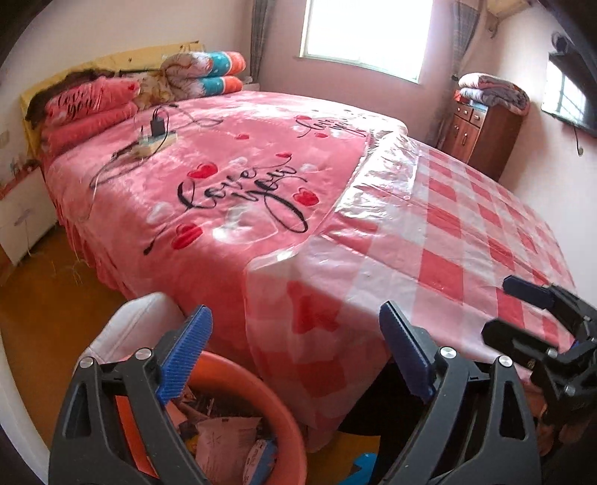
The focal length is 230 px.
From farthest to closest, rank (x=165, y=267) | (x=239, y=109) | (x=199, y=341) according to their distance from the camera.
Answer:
(x=239, y=109) > (x=165, y=267) > (x=199, y=341)

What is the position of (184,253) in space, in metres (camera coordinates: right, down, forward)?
(-0.162, 0.014, 0.307)

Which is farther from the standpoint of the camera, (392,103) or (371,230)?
(392,103)

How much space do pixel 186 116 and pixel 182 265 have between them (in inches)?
37.85

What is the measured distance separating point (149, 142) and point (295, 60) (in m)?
2.491

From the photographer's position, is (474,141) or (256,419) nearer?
(256,419)

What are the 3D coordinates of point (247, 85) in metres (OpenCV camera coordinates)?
(-0.535, -1.780, 2.105)

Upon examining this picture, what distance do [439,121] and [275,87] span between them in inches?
79.76

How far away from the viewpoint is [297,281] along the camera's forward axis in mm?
185

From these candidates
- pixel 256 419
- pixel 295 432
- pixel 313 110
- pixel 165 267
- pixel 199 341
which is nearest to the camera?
pixel 199 341

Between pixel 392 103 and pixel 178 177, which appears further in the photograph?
pixel 392 103

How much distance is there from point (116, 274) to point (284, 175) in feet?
1.636

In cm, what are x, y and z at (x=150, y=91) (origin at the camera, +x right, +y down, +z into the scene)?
(-105.4, -110.3, 114.1)

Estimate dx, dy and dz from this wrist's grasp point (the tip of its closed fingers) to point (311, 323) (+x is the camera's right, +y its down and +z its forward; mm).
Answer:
(15, 37, 66)

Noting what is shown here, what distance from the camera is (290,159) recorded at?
1.878 ft

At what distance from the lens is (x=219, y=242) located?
31.5 centimetres

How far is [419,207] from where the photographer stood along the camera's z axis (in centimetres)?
28.0

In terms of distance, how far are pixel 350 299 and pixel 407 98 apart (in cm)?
272.1

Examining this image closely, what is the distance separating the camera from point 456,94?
1.455 meters

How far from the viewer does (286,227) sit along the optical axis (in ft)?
1.199

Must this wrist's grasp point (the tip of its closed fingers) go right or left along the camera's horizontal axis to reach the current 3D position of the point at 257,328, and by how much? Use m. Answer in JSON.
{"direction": "left", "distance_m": 0.042}

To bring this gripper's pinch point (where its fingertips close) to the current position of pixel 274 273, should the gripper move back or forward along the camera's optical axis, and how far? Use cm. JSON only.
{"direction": "forward", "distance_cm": 7.7}

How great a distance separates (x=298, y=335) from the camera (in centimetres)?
20.4

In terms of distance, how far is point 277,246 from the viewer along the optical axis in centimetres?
32.7

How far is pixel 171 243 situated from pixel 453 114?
2.596 m

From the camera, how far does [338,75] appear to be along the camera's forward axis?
2104mm

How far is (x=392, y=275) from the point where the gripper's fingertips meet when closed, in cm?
10.9
